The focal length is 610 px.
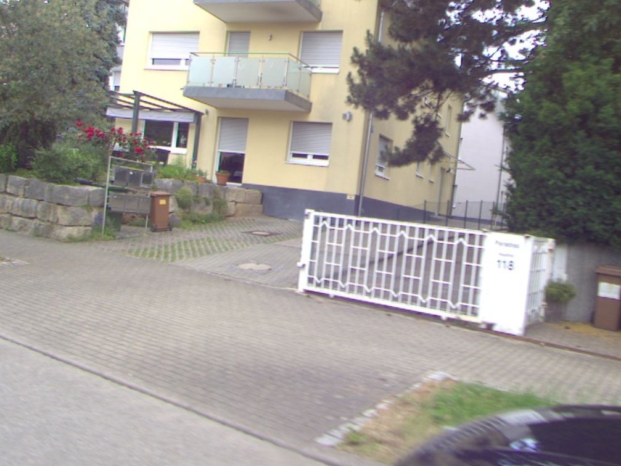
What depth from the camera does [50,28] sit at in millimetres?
10472

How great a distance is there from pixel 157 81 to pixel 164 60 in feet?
2.64

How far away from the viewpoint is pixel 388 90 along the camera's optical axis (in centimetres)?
1192

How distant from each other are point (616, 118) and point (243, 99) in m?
11.8

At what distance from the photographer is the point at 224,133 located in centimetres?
2036

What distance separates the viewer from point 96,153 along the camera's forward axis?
54.3 ft

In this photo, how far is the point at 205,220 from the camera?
16.6 m

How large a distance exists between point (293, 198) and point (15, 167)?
776 cm

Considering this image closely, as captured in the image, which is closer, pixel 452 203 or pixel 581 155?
pixel 581 155

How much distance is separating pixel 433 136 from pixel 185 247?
5.84m

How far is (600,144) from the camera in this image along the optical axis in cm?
828

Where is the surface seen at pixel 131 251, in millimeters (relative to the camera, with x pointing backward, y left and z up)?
(-12512, 3601, -348)

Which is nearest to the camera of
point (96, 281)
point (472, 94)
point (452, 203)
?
point (96, 281)

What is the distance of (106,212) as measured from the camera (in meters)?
13.5

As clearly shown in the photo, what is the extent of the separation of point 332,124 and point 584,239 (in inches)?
426

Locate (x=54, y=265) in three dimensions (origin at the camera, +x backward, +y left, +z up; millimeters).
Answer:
(-10228, 4178, -510)

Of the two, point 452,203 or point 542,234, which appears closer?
point 542,234

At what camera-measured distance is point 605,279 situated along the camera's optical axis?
8.79 m

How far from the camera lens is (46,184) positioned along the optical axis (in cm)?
1372

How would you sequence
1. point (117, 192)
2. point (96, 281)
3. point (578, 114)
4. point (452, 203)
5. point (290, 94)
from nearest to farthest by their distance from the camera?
1. point (578, 114)
2. point (96, 281)
3. point (117, 192)
4. point (290, 94)
5. point (452, 203)

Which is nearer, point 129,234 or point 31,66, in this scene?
point 31,66

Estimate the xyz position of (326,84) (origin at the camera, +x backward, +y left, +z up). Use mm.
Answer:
(-18627, -497, 4388)

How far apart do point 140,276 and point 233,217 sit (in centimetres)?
814
